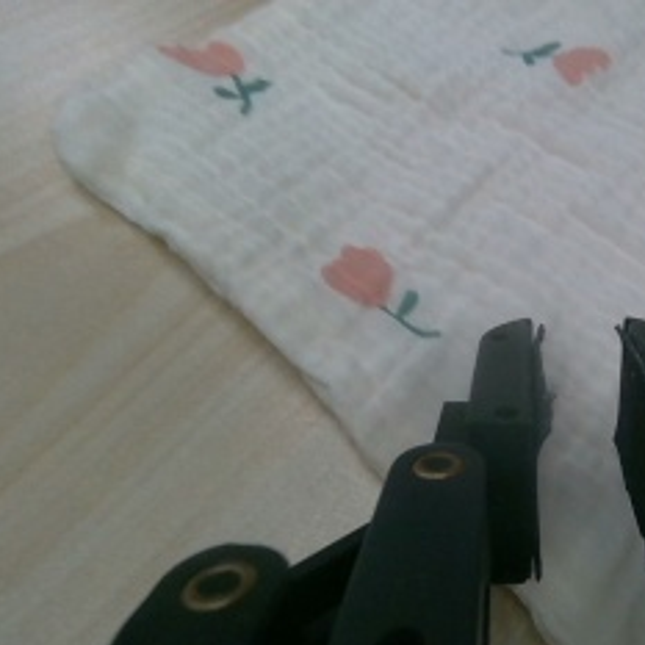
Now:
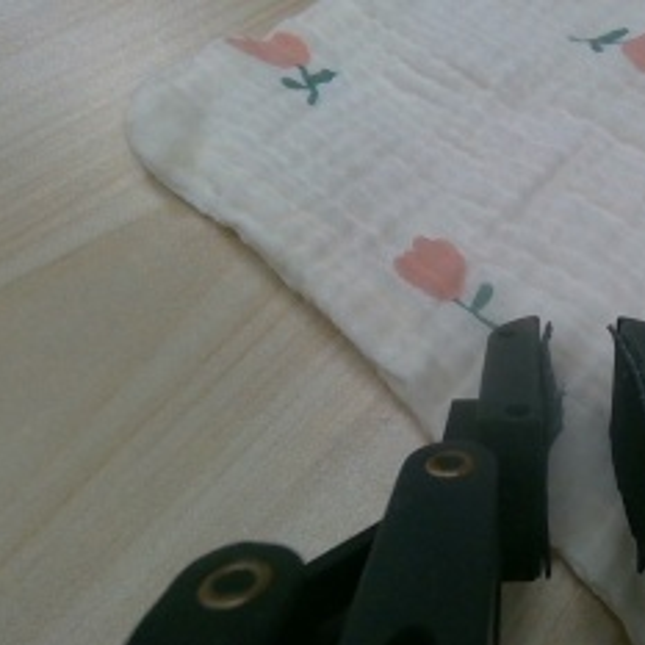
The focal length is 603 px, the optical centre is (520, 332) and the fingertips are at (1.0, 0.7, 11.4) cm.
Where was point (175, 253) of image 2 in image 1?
[103, 260]
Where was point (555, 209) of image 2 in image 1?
[481, 218]
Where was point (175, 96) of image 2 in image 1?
[104, 104]
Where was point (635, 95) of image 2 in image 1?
[564, 108]
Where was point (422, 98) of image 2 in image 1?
[355, 109]
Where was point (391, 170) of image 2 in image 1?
[322, 180]
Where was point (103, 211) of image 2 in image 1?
[29, 219]
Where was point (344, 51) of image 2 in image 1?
[279, 61]
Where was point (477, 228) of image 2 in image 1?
[405, 237]
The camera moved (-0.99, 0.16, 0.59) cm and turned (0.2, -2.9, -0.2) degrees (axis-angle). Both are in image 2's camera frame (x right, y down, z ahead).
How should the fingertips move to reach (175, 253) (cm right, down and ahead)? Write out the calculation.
In image 1: (103, 260)
Lens distortion: small, but the parallax is too slight for a reliable depth
Depth by eye: about 12.3 cm
Right of the camera = (x - centre x) * depth / focal length = (175 - 520) * 12.3 / 603 = -7.0 cm
Down from the camera = (y - centre y) * depth / focal length = (253 - 332) * 12.3 / 603 = -1.6 cm
From the fingertips = (right, down, depth) - fingertips = (-7.0, -1.6, 12.3) - (1.0, 0.7, 11.4) = (-8.0, -2.3, 0.9) cm
Would the fingertips close on that exact spot? no
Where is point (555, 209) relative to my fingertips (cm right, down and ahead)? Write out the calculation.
In image 1: (481, 218)
Lens distortion: small
Without the rotation = (481, 218) rotated by (-0.2, 2.9, 0.2) degrees = (512, 220)
Parallax in x = 512 - 555 = -43 px
Pixels from centre = 512 - 520 = -8 px
Depth = (focal length * move right - pixels from centre * move ahead) / parallax = (603 * (-0.99) - (-8) * 0.59) / (-43) = (-596.97 - (-4.72)) / (-43) = -592.25 / (-43) = 13.8 cm
Right of the camera = (x - centre x) * depth / focal length = (555 - 520) * 13.8 / 603 = 0.8 cm
Down from the camera = (y - centre y) * depth / focal length = (209 - 332) * 13.8 / 603 = -2.8 cm
From the fingertips = (right, down, depth) - fingertips = (0.8, -2.8, 13.8) - (1.0, 0.7, 11.4) = (-0.2, -3.5, 2.4) cm
Would the fingertips close on that exact spot? no
